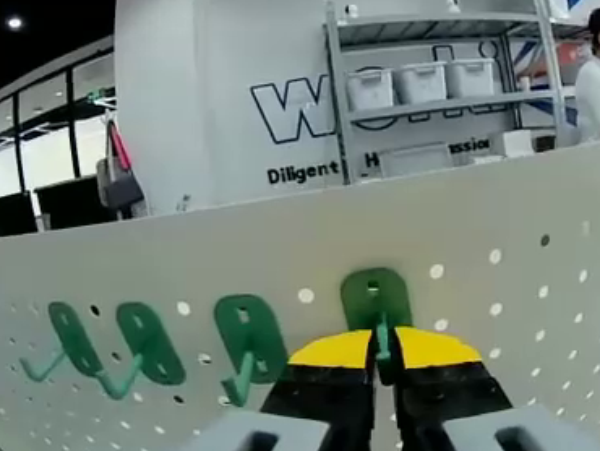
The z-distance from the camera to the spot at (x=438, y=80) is 1.78 metres.
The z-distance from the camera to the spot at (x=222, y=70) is 2.40 metres.
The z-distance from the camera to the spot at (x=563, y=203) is 0.11 metres.
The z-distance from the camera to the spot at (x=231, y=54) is 2.37 metres.
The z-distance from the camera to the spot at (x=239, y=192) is 2.62 metres.
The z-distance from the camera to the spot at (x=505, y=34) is 2.11 metres.
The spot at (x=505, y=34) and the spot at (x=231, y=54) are 2.25 metres apart.
